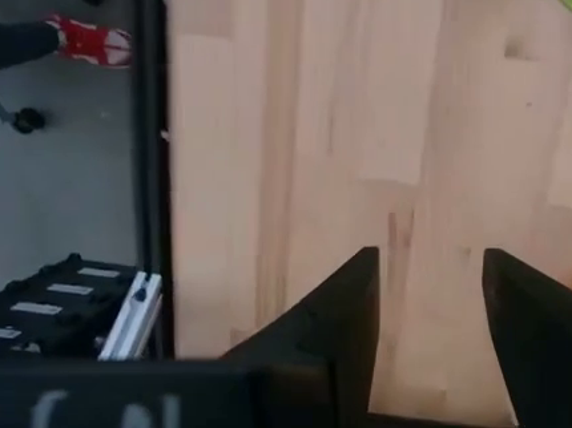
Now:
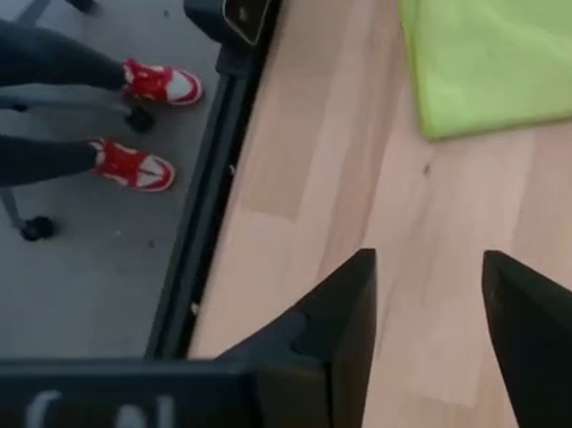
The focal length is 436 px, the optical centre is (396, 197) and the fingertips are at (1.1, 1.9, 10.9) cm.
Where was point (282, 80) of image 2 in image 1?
out of view
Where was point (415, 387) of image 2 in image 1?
[362, 173]
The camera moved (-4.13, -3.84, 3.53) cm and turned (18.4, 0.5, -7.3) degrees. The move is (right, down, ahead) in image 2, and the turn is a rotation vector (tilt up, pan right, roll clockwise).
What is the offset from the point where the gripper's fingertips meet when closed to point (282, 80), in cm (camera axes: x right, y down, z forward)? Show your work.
Same point in image 1: out of view, so can't triangulate
Depth by eye ≈ 29.5 cm
Right of the camera = (x - centre x) × depth / focal length = (282 - 396) × 29.5 / 436 = -7.7 cm
Down from the camera = (y - centre y) × depth / focal length = (80 - 197) × 29.5 / 436 = -7.9 cm
Offset = (right, down, depth) - fingertips = (-7.7, -7.9, 29.5) - (1.1, 1.9, 10.9) = (-8.8, -9.8, 18.6) cm
Would the fingertips close on that exact spot? no
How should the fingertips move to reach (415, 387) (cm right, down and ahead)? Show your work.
Same point in image 1: (362, 173)
Lens distortion: small
Without the rotation = (362, 173) rotated by (-18.4, -0.5, 7.3) degrees = (351, 311)
Disparity in y = 311 - 387 = -76 px
Pixels from centre = 311 - 197 = 114 px
Depth = (focal length × move down - pixels from centre × move ahead) / disparity = (436 × (-3.84) - 114 × 3.53) / (-76) = (-1674.24 - 402.42) / (-76) = -2076.66 / (-76) = 27.3 cm
Right of the camera = (x - centre x) × depth / focal length = (415 - 396) × 27.3 / 436 = 1.2 cm
Down from the camera = (y - centre y) × depth / focal length = (387 - 197) × 27.3 / 436 = 11.9 cm
Offset = (right, down, depth) - fingertips = (1.2, 11.9, 27.3) - (1.1, 1.9, 10.9) = (0.1, 10.0, 16.4) cm
Would the fingertips close on that exact spot? no
